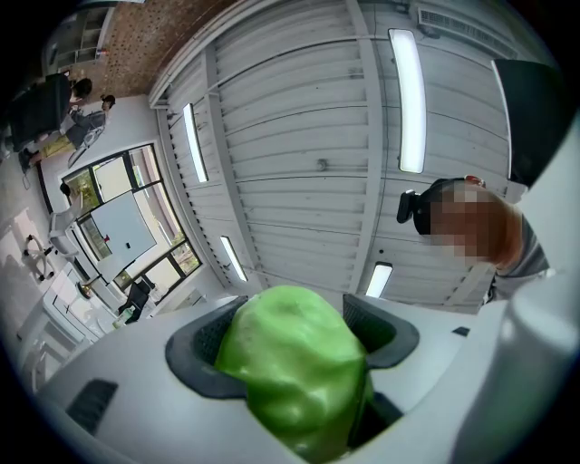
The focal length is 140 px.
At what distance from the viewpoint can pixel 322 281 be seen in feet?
7.921

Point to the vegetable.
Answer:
(294, 367)

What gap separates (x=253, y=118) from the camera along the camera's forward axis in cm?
139.8

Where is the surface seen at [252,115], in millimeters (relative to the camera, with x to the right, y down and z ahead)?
(-495, -1459, 1384)

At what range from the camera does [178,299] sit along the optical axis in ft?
8.417

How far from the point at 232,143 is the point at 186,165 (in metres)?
1.540

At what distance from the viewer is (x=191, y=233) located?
10.521 ft

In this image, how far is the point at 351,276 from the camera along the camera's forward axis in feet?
6.842

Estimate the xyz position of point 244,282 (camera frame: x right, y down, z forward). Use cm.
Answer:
(-141.2, 151.2, 381.3)

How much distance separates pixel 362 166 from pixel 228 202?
1.912 meters

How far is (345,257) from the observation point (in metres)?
1.944

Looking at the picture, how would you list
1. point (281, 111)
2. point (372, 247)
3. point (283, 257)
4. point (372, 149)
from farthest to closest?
point (283, 257) > point (372, 247) > point (281, 111) > point (372, 149)

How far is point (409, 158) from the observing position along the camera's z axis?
77.6 cm

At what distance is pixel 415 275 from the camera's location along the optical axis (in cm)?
158.2

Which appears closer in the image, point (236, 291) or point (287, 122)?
point (287, 122)

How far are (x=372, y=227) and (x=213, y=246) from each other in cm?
374.9

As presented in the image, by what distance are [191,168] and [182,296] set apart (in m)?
2.988

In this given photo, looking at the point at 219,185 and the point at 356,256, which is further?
the point at 219,185
